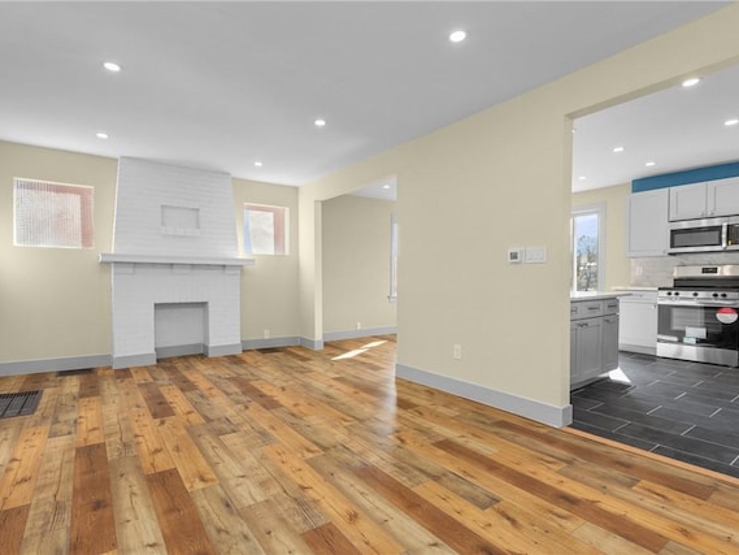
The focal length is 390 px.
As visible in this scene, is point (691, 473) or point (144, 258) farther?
point (144, 258)

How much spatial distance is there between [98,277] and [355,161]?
12.0 feet

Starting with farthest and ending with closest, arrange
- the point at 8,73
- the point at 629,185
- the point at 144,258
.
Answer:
the point at 629,185
the point at 144,258
the point at 8,73

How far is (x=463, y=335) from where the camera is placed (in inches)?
149

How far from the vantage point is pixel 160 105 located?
3.39 meters

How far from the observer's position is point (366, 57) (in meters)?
2.69

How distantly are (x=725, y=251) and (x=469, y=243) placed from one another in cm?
422

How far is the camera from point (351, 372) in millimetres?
4753

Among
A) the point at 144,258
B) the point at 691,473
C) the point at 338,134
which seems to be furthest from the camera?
the point at 144,258

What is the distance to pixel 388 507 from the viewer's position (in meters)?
1.95

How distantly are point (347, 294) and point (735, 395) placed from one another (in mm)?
5268

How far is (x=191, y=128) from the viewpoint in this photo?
3943mm

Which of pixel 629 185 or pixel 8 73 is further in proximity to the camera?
pixel 629 185

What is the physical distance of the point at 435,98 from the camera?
3.31 m

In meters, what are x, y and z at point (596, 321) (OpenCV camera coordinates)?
(2.36, 0.46, 4.14)

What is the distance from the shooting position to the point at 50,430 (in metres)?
2.86

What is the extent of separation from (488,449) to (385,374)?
82.7 inches

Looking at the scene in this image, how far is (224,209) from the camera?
5.78 m

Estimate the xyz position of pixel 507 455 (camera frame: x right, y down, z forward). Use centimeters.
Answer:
(88, 114, 254)

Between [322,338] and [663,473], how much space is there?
490 cm

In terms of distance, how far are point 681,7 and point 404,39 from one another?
1527 mm

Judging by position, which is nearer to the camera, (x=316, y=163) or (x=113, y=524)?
(x=113, y=524)

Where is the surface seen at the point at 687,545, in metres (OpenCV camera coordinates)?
(1.35, 1.14, 1.71)
